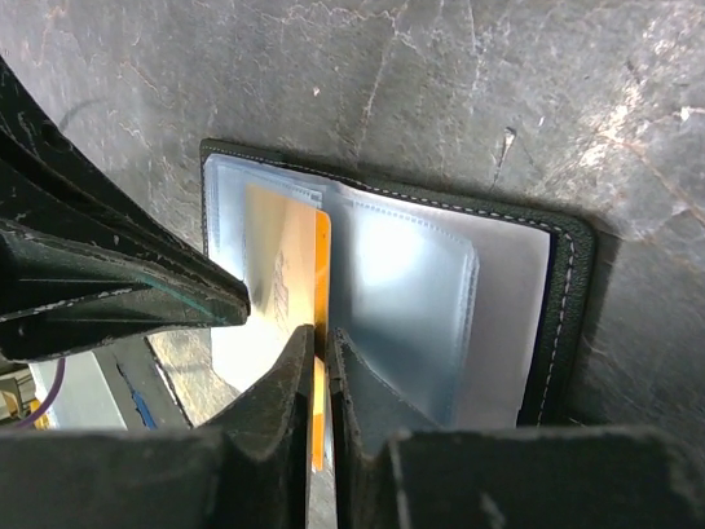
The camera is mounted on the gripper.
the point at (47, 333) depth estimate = 0.166 m
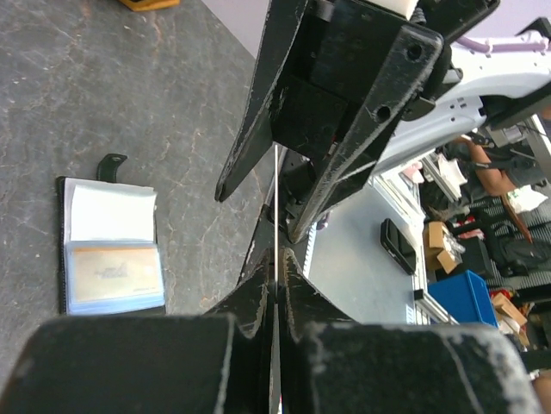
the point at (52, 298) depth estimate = 0.309 m
